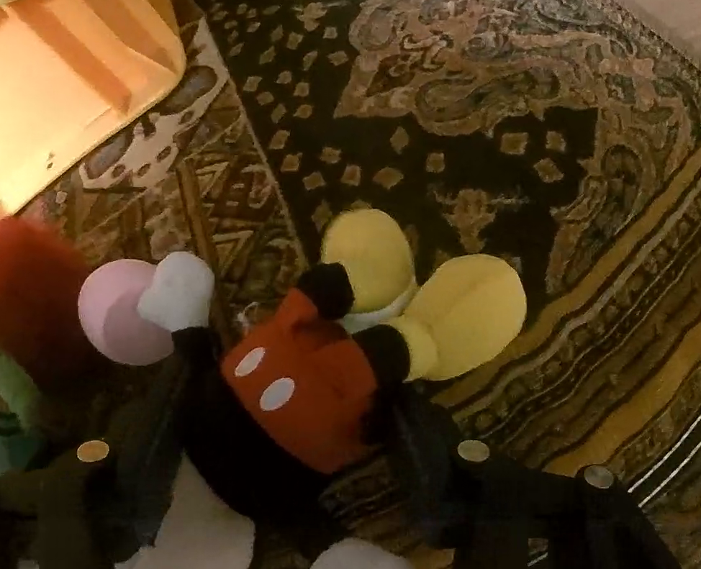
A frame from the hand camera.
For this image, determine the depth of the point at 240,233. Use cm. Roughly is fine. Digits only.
17

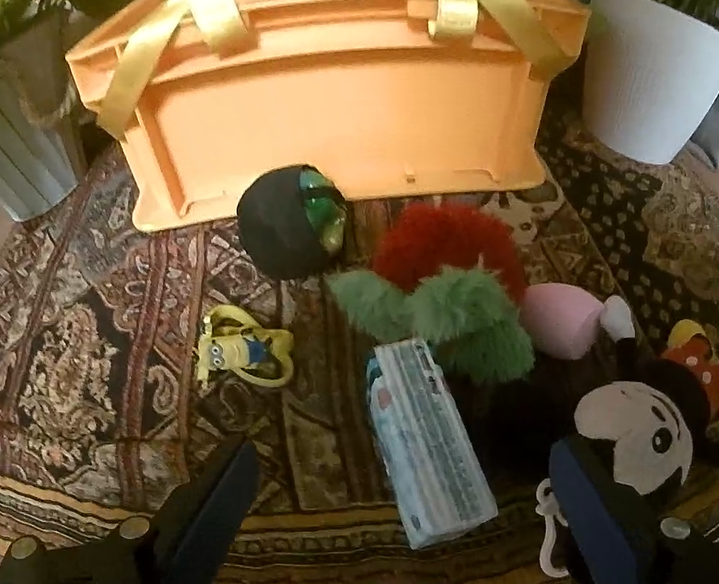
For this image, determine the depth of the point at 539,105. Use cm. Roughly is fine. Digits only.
25

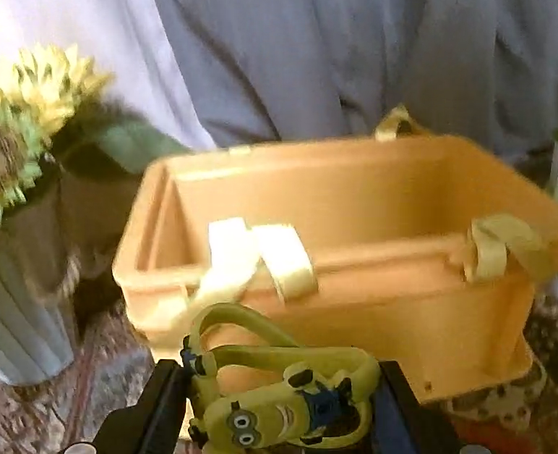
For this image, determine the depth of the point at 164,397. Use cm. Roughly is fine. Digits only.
9

